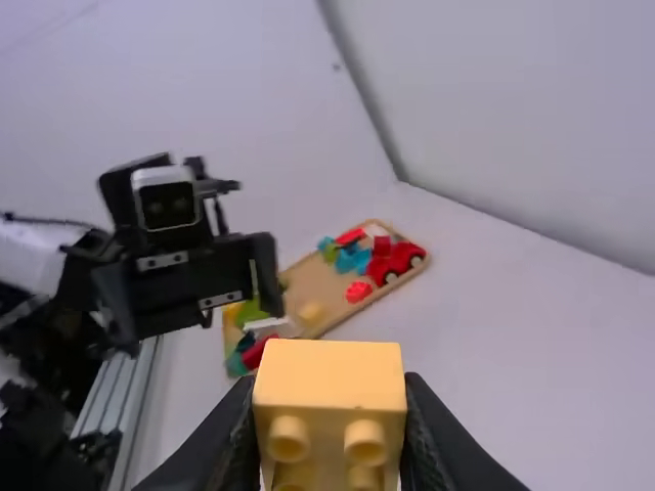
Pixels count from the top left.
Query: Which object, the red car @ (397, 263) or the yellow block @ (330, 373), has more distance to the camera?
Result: red car
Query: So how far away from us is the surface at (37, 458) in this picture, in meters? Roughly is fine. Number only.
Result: 0.43
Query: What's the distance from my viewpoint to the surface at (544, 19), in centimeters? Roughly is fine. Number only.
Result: 41
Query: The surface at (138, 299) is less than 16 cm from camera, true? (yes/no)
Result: No
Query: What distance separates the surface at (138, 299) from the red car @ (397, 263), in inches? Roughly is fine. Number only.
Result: 16
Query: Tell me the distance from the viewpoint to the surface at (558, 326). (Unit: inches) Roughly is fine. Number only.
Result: 17
